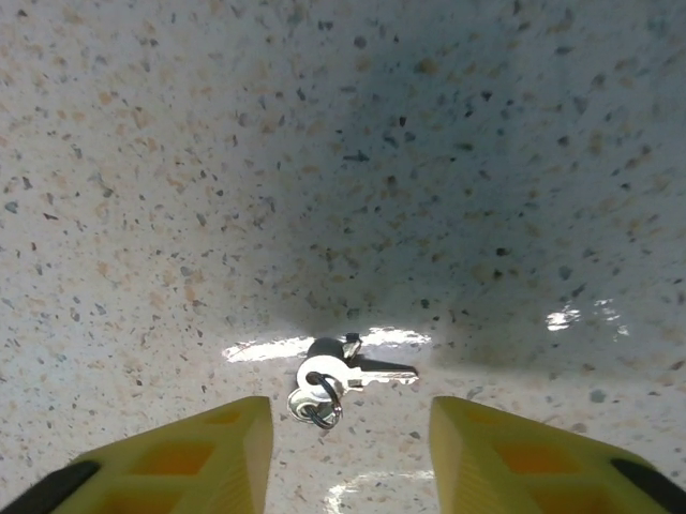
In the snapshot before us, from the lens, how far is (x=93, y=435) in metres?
0.141

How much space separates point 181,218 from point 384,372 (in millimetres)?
65

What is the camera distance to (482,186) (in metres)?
0.088

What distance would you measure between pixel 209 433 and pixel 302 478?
6.8 cm

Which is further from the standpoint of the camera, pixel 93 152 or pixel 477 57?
pixel 93 152

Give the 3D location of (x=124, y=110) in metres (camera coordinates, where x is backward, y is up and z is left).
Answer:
(-0.098, 0.035, 0.052)

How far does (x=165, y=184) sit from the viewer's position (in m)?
0.103

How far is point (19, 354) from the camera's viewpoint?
0.441 feet

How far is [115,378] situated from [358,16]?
0.402 ft

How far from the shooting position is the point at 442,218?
9.3 cm

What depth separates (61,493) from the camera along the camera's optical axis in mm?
57

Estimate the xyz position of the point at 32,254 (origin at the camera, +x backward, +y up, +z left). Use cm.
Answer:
(-11.9, 0.2, 8.9)

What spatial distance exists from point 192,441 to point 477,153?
77 millimetres

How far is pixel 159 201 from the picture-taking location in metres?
0.105

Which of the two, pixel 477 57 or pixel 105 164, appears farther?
pixel 105 164

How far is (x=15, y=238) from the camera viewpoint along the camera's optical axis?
4.64 inches

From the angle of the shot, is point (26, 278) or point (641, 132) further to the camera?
point (26, 278)

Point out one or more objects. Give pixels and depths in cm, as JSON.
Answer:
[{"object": "key", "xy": [345, 375], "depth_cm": 11.0}]
